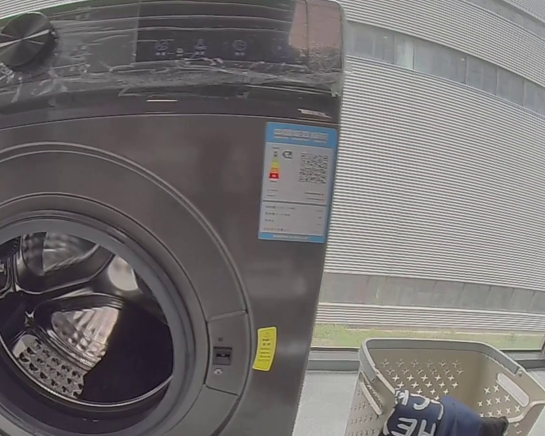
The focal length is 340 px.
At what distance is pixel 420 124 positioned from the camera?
3.931 ft

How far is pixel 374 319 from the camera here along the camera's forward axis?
1275 mm

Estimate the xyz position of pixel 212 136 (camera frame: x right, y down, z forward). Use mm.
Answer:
(-53, -76, 318)

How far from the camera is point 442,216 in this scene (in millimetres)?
1260

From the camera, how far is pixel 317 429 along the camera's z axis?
0.844m

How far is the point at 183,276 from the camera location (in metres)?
0.340

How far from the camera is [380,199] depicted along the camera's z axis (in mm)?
1209

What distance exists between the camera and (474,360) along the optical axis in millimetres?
737

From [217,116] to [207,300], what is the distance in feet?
0.600

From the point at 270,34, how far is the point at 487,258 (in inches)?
54.27

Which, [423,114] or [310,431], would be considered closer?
[310,431]

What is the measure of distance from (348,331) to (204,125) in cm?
113.3

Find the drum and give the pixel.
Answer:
[80,329]

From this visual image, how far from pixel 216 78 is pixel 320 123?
101 mm

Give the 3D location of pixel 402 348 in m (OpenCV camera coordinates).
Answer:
(0.299, 0.272, 0.714)

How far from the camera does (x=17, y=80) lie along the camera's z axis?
27.6cm

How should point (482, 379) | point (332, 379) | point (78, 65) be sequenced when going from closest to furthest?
point (78, 65), point (482, 379), point (332, 379)

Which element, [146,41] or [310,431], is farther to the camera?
[310,431]
